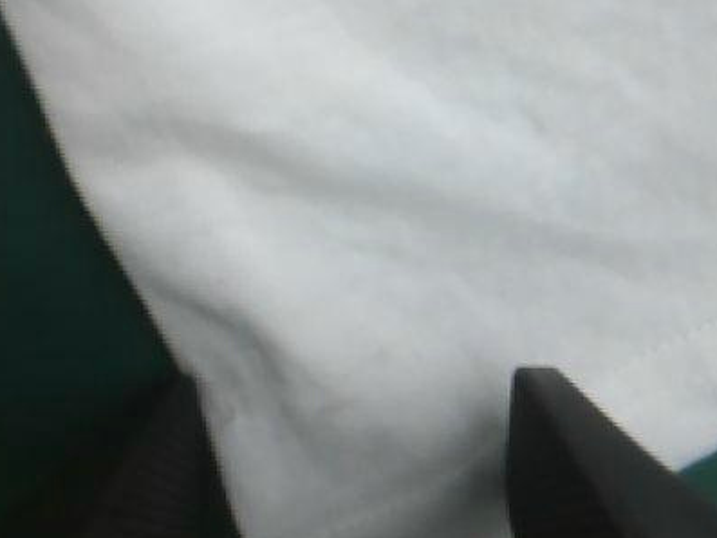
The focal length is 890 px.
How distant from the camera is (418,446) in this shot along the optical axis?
0.406ft

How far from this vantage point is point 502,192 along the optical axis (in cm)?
12.1

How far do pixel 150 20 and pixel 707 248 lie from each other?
8.6cm

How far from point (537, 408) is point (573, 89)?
1.69 inches

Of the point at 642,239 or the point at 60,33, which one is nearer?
the point at 60,33

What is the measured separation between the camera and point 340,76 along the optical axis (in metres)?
0.106

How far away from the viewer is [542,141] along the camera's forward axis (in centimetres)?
11.9

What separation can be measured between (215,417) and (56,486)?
0.097 feet

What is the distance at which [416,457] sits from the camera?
0.408 ft

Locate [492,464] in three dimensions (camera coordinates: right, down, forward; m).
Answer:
(0.019, 0.028, 0.129)

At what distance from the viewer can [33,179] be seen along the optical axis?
101 millimetres

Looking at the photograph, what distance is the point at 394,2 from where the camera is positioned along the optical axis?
107mm

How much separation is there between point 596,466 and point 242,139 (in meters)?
0.052

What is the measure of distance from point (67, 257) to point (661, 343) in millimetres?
86

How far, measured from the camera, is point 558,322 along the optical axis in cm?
12.9

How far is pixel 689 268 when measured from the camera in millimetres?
133

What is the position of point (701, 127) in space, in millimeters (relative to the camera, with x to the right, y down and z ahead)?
(48, -20, 125)

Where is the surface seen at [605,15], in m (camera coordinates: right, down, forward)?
(0.032, -0.033, 0.116)
